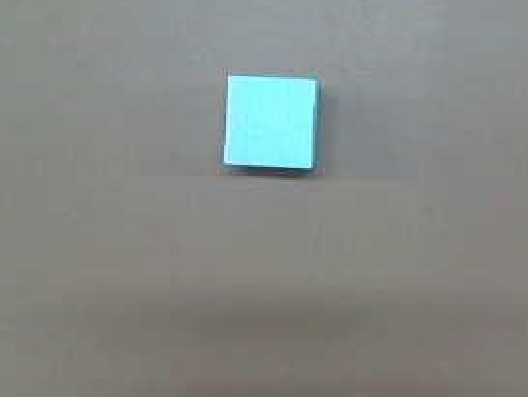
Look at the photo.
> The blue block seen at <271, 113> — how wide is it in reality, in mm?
The blue block seen at <271, 113>: about 61 millimetres.
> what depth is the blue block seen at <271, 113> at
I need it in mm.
Somewhere near 516 millimetres.
